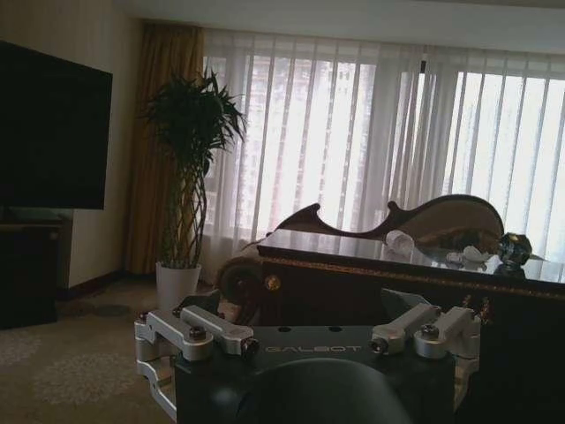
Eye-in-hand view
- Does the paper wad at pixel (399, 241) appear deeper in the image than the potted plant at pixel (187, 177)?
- No
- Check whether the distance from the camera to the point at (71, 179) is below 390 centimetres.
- Yes
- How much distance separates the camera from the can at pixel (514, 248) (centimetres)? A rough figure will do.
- Around 107 centimetres
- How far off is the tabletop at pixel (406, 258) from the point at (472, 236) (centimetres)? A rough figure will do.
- Around 151 centimetres
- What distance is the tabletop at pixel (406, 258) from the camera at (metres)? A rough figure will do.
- Around 0.97 metres
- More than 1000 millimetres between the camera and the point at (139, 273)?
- Yes
